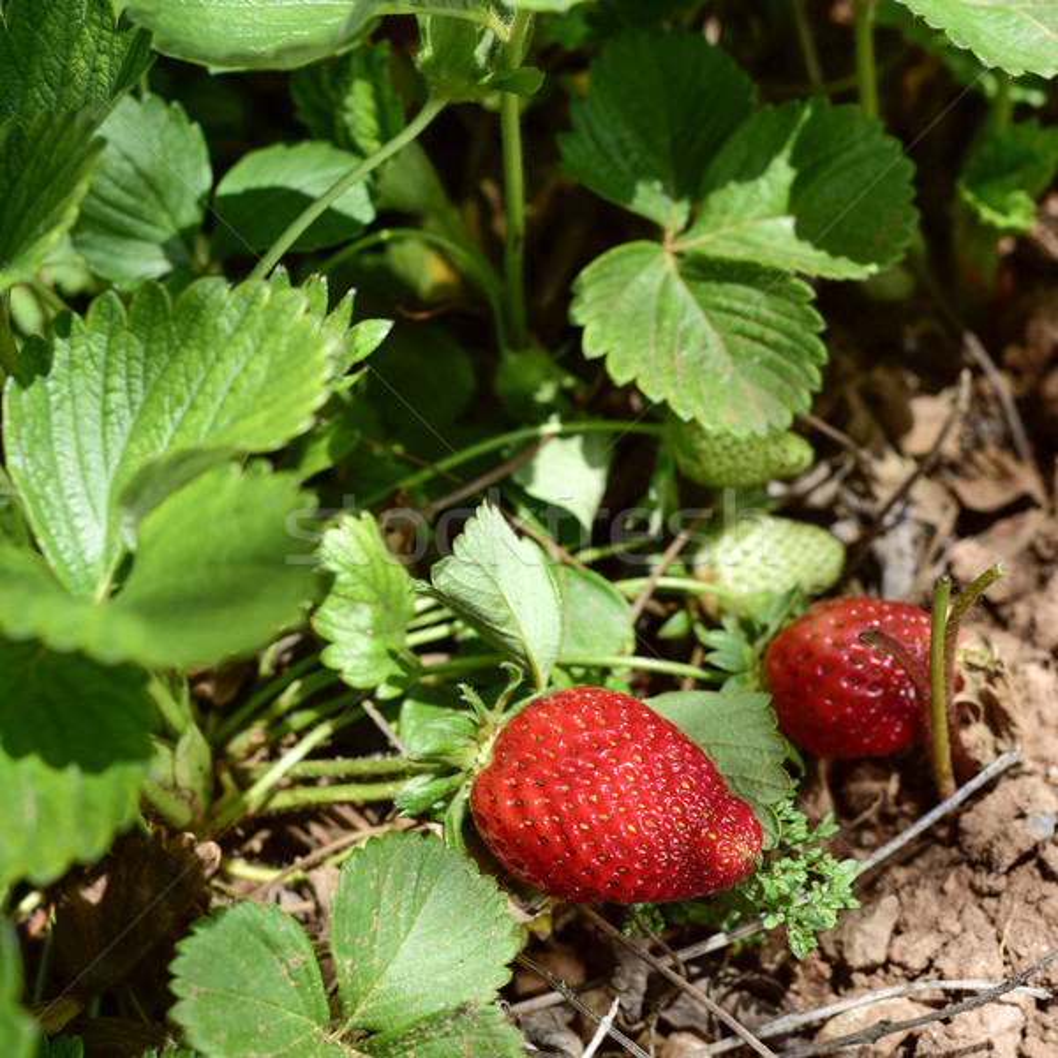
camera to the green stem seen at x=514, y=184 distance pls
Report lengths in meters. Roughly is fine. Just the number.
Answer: 0.25
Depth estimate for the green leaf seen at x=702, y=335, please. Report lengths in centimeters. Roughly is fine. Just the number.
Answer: 26
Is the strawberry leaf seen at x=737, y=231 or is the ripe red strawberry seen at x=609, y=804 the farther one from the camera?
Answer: strawberry leaf
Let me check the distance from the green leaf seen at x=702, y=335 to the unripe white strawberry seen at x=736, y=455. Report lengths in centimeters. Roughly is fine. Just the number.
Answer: 2
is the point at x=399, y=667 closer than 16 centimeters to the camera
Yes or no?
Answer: No.
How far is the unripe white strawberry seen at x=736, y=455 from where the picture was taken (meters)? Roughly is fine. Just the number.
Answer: 0.27
